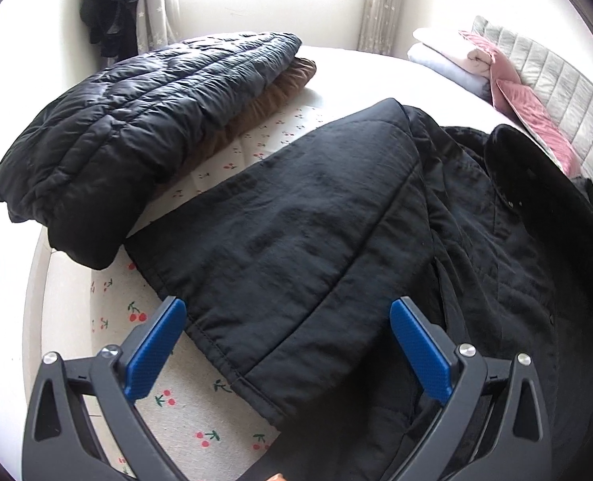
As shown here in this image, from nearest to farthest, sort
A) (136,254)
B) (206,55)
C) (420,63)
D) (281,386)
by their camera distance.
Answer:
1. (281,386)
2. (136,254)
3. (206,55)
4. (420,63)

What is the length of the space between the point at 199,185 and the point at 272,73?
184mm

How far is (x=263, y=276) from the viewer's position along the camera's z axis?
124 mm

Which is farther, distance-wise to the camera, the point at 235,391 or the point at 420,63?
the point at 420,63

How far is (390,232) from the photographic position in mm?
134

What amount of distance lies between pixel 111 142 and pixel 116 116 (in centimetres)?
2.6

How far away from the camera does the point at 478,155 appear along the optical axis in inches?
11.61

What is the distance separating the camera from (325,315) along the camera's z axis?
0.113 m

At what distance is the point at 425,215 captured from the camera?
0.494 ft

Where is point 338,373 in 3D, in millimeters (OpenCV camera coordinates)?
(20, 63, 100)

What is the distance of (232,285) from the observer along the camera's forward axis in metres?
0.122

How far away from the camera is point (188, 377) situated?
117 millimetres

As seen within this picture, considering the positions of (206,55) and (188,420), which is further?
(206,55)

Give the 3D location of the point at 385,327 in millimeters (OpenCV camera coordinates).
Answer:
(46, 45, 113)

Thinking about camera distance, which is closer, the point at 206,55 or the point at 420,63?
the point at 206,55

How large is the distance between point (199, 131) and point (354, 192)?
0.128 meters

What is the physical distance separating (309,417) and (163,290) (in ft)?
0.347

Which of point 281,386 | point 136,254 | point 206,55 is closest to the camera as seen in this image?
point 281,386

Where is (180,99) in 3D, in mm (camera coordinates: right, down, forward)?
(-88, -108, 147)

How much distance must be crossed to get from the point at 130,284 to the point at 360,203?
0.542 feet

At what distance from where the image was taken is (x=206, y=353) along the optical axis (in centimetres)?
10.6

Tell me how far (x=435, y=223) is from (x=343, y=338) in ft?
0.489

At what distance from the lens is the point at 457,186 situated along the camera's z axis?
0.248 meters
